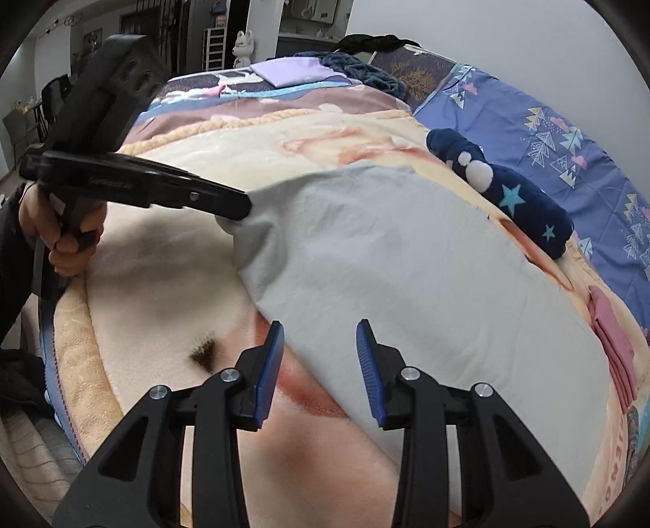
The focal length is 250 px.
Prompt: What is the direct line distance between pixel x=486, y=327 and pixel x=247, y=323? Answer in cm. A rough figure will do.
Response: Close to 20 cm.

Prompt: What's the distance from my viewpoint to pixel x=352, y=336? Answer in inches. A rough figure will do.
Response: 6 in.

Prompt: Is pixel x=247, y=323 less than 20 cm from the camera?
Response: Yes

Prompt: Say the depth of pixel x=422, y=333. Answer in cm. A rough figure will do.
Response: Roughly 17 cm.

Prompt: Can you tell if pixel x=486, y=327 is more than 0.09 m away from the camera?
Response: Yes

